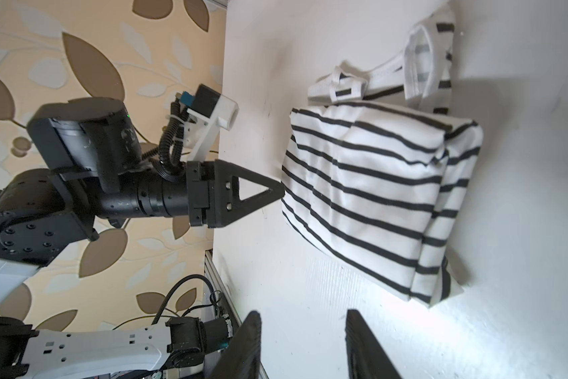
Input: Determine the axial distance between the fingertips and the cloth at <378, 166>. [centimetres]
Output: The along-axis distance from the fingertips to the cloth at <378, 166> works out to 9.8 centimetres.
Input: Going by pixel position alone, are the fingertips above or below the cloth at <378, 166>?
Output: In the photo, the fingertips are below the cloth at <378, 166>.
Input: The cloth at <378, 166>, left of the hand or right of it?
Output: In this image, the cloth at <378, 166> sits on the gripper's right.
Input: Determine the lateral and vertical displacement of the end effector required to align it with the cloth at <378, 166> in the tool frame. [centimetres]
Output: In the gripper frame, pointing the fingers straight at the cloth at <378, 166> calls for a shift of 6.0 centimetres to the right and 3.0 centimetres up.
